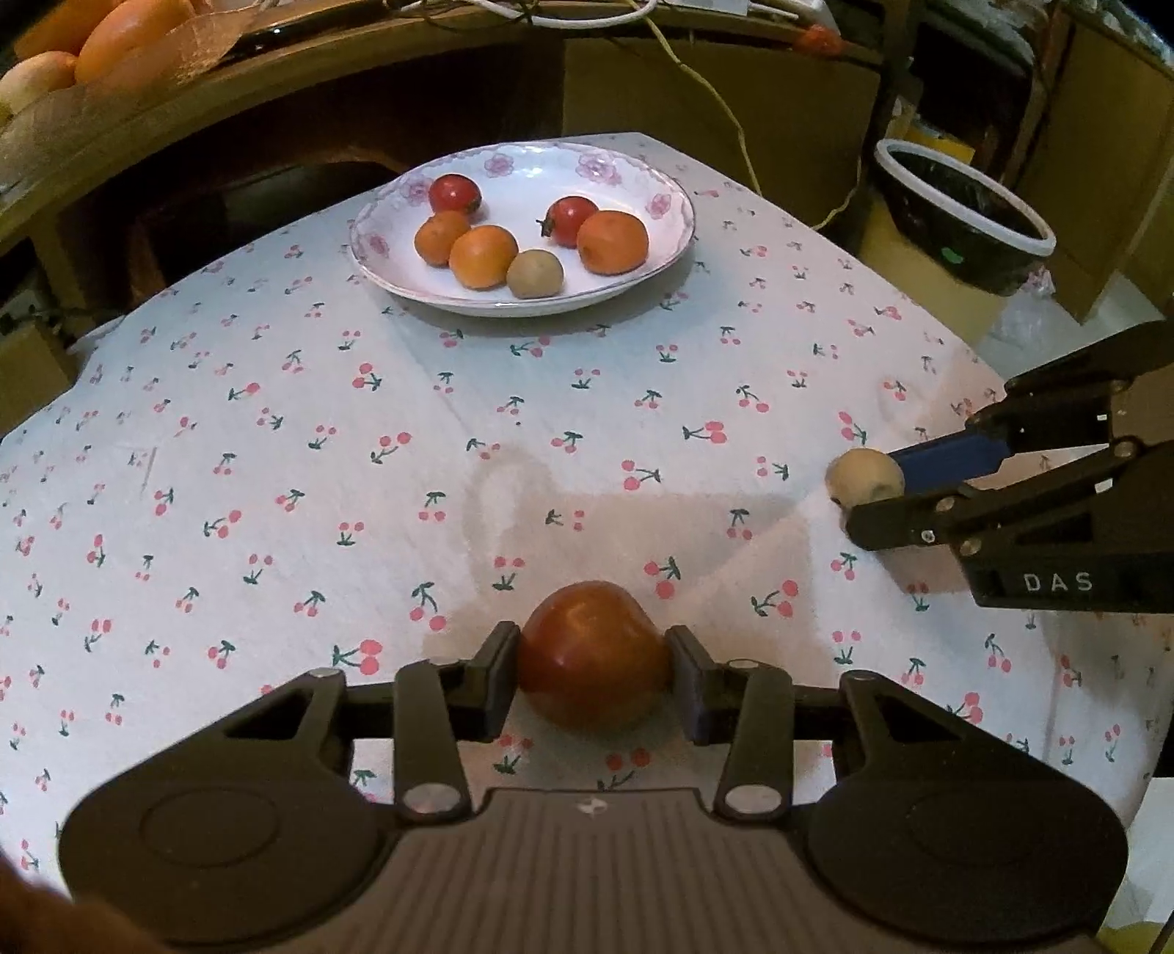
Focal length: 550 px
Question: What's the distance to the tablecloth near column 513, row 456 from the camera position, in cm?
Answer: 21 centimeters

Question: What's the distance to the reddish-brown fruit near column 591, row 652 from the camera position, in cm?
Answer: 13 centimeters

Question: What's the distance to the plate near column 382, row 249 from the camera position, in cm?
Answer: 25 centimeters

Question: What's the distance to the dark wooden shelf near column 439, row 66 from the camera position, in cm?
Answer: 35 centimeters

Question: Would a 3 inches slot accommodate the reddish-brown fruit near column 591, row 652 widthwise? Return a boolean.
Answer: True

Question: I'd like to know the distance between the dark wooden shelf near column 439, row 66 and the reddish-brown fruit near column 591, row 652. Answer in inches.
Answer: 19 inches

